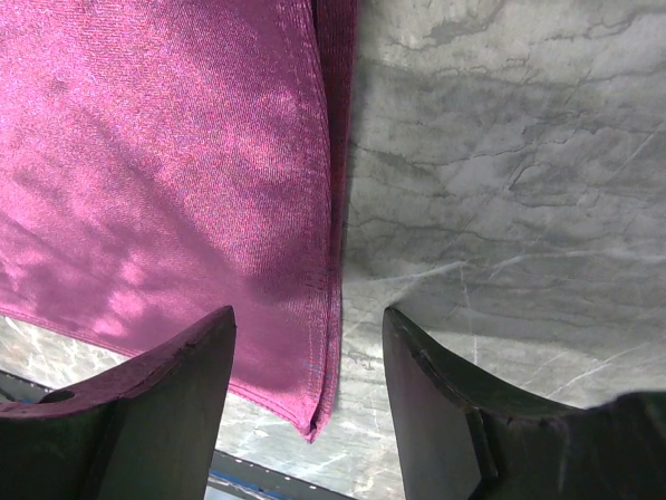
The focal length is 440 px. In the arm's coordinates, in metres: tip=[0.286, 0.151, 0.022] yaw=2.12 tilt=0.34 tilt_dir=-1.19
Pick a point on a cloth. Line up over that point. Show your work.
Cloth: pixel (151, 147)
Spot straight below the gripper: (313, 304)
Gap right in the picture ≈ -0.047 m
Gap up in the picture ≈ 0.055 m
Picture right, in the arm's axes = (cos(yaw), sin(yaw)) = (cos(2.12), sin(2.12)) = (-0.522, 0.853)
Picture up, in the arm's axes = (-sin(yaw), cos(yaw)) = (-0.853, -0.522)
Move = gap right × picture right + gap up × picture up = -0.047 × (-0.522, 0.853) + 0.055 × (-0.853, -0.522) = (-0.022, -0.069) m
Target = tip + move = (0.286, 0.151) + (-0.022, -0.069) = (0.264, 0.082) m
Length of the move = √((-0.022)² + (-0.069)²) = 0.072 m
Lined up already (within 0.02 m)? 0.072 ≥ 0.02, so no
